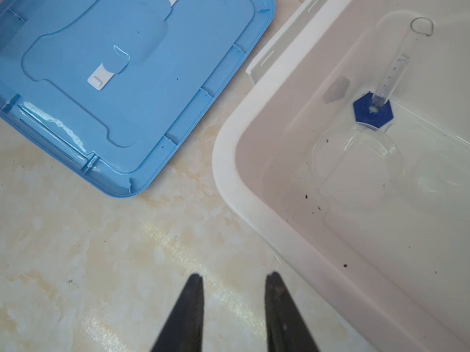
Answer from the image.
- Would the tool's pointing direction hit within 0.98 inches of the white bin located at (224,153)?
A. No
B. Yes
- B
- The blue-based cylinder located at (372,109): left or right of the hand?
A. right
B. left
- A
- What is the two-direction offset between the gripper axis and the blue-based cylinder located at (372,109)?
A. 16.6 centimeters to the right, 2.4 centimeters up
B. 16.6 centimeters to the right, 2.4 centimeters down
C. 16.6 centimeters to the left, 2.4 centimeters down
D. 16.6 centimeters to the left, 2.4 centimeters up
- B
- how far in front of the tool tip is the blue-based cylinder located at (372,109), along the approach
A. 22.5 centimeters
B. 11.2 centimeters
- A
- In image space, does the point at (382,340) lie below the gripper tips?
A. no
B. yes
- B
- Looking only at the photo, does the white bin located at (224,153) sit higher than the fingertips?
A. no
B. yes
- B
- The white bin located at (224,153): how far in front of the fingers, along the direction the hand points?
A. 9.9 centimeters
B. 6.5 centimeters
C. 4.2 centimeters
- B
